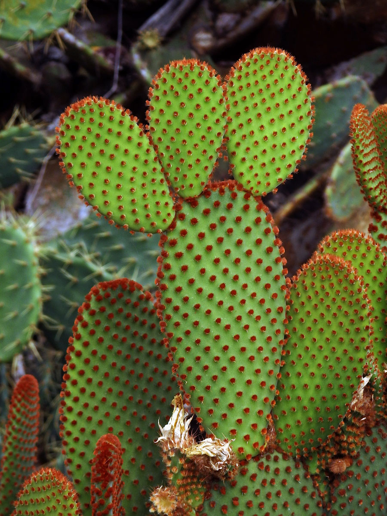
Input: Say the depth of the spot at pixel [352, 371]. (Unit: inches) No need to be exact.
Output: About 16 in
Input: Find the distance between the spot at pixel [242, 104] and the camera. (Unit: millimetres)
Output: About 398 mm
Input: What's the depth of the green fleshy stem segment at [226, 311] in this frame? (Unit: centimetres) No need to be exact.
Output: About 39 cm
